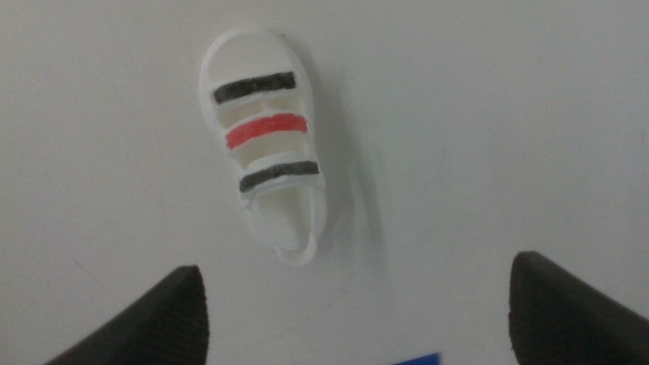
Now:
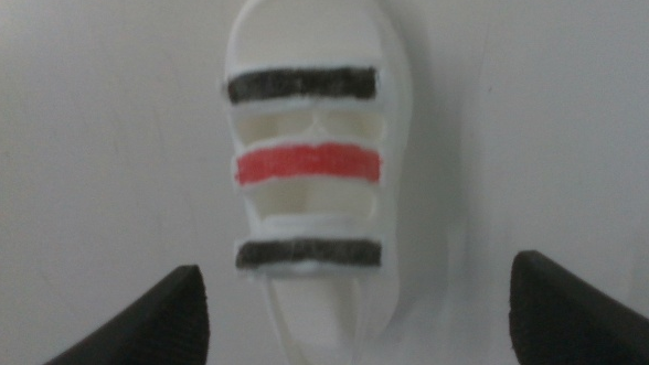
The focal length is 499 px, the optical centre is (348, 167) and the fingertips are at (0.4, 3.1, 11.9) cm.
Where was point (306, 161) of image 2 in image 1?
[268, 125]
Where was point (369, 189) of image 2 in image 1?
[302, 136]
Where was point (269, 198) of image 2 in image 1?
[250, 152]
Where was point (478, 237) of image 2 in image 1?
[364, 164]
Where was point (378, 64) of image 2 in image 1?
[293, 70]
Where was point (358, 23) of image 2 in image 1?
[275, 50]
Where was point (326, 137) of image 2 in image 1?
[275, 111]
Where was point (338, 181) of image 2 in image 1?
[287, 133]
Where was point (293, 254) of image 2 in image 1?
[273, 174]
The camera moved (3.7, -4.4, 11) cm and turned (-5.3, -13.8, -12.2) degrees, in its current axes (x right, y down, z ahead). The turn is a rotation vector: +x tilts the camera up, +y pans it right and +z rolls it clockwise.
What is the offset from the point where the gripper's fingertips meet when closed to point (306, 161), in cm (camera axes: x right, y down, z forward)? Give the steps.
Match in image 1: (268, 125)
Lens distortion: small
Without the rotation = (268, 125) rotated by (5.3, 13.8, 12.2) degrees = (404, 75)
Shift in x = 404 - 306 = 98 px
Pixels from centre = 404 - 348 = 56 px
Depth = (focal length * move right - pixels from centre * move ahead) / shift = (499 * 3.7 - 56 * 11) / 98 = (1846.3 - 616) / 98 = 1230.3 / 98 = 12.6 cm
Right of the camera = (x - centre x) * depth / focal length = (306 - 348) * 12.6 / 499 = -1.1 cm
Down from the camera = (y - centre y) * depth / focal length = (161 - 167) * 12.6 / 499 = -0.2 cm
From the fingertips = (right, down, depth) - fingertips = (-1.1, -0.2, 12.6) - (0.4, 3.1, 11.9) = (-1.5, -3.3, 0.7) cm
Between the fingers? no
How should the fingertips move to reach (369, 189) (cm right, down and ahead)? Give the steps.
Match in image 1: (302, 136)
Lens distortion: small
Without the rotation = (302, 136) rotated by (5.3, 13.8, 12.2) degrees = (435, 93)
Shift in y = 93 - 189 = -96 px
Pixels from centre = 93 - 167 = -74 px
Depth = (focal length * move down - pixels from centre * move ahead) / shift = (499 * (-4.4) - (-74) * 11) / (-96) = (-2195.6 - (-814)) / (-96) = -1381.6 / (-96) = 14.4 cm
Right of the camera = (x - centre x) * depth / focal length = (369 - 348) * 14.4 / 499 = 0.6 cm
Down from the camera = (y - centre y) * depth / focal length = (189 - 167) * 14.4 / 499 = 0.6 cm
From the fingertips = (right, down, depth) - fingertips = (0.6, 0.6, 14.4) - (0.4, 3.1, 11.9) = (0.2, -2.5, 2.5) cm
Between the fingers? no
